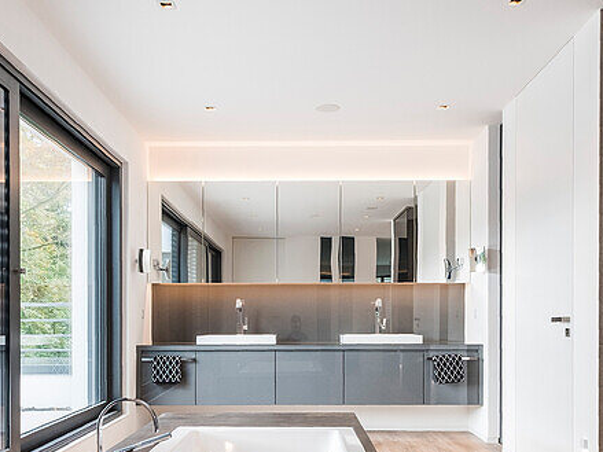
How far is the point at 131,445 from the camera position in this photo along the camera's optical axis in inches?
104

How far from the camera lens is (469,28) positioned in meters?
4.02

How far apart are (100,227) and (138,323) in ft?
3.05

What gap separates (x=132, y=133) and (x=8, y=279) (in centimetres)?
278

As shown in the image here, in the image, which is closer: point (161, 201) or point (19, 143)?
point (19, 143)

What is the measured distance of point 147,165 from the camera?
645 cm

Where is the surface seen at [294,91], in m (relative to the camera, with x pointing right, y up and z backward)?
(-0.05, 0.88, -5.04)

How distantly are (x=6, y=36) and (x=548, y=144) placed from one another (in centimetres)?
304

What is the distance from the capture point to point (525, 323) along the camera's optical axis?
15.7ft

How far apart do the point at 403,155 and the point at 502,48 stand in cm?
235

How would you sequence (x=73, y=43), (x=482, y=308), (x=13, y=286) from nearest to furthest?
1. (x=13, y=286)
2. (x=73, y=43)
3. (x=482, y=308)

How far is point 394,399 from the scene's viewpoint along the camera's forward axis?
235 inches

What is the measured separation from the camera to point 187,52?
170 inches

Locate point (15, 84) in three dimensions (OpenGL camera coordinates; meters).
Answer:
(-1.35, 0.65, -3.52)

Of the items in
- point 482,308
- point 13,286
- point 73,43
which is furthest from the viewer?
point 482,308

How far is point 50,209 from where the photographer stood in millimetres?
4135

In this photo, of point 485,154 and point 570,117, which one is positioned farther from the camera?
point 485,154

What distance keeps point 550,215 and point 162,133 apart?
3225 millimetres

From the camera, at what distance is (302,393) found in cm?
599

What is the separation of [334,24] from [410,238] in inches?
118

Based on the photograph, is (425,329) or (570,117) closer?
(570,117)

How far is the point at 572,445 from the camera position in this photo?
393 centimetres

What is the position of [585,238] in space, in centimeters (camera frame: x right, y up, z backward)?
(146, -8, -385)
